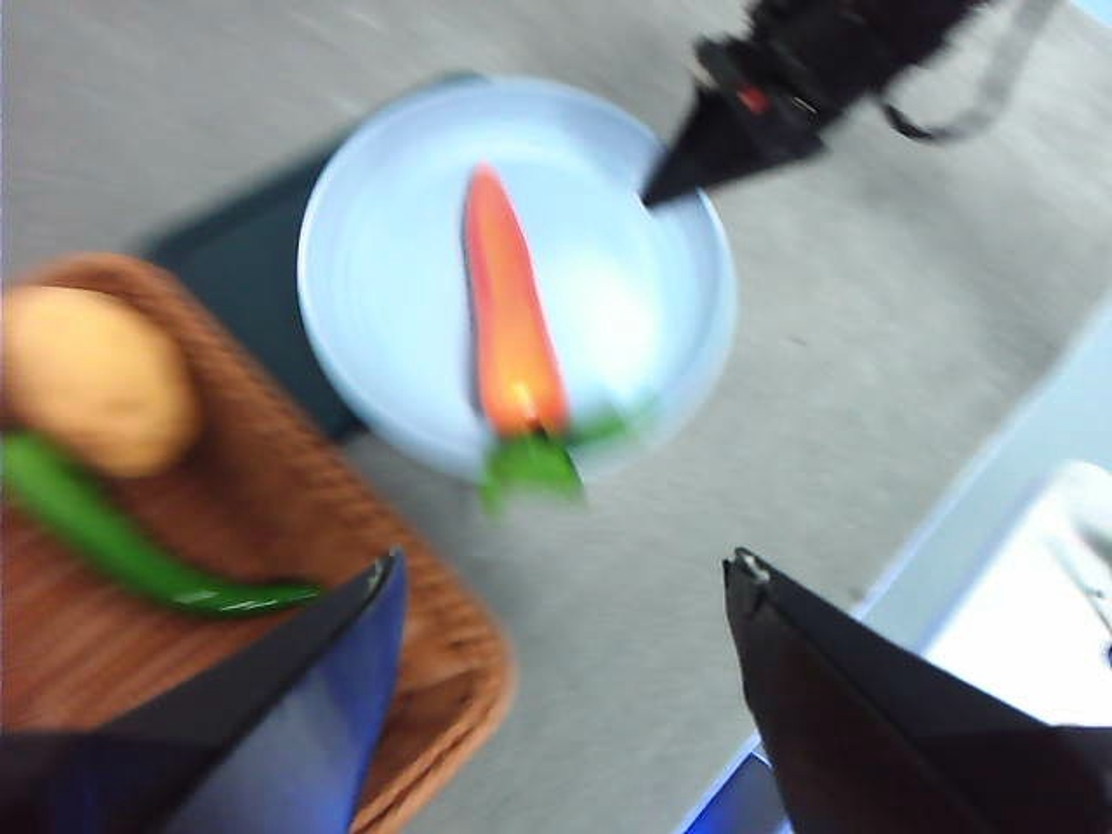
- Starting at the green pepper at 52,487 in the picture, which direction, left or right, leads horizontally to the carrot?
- right
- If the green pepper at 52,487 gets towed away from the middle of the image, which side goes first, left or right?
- left
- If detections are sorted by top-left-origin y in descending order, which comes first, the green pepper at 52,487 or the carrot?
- the green pepper
